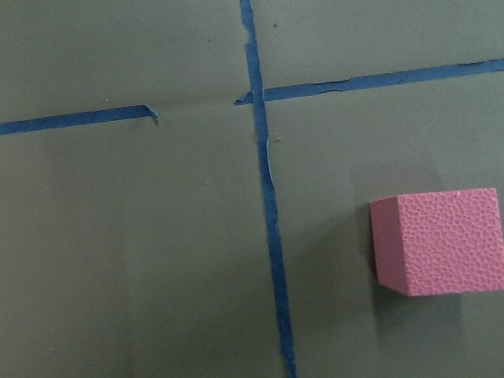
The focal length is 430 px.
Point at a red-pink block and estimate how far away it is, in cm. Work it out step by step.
Location: (439, 245)
Edge pixels: (375, 248), (502, 238)
Size in pixels = √((502 − 375)² + (248 − 238)²) = 127 px
Real size ≈ 8.1 cm
Depth = focal length × real size ÷ size in pixels = 430 × 8.1 ÷ 127 = 27.4 cm
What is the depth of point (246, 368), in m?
0.316
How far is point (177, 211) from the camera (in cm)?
33.6
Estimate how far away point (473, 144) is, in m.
0.333
